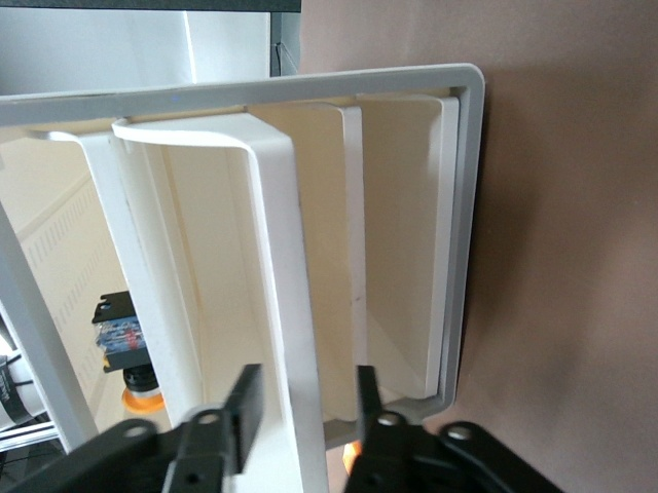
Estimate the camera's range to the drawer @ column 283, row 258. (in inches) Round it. 5 in
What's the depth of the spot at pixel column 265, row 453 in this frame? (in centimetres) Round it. 24 cm
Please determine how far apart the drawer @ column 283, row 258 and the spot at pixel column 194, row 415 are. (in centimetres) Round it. 5 cm
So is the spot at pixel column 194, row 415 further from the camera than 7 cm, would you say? yes
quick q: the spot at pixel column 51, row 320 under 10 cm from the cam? no
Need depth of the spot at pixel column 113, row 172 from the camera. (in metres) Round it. 0.19 m
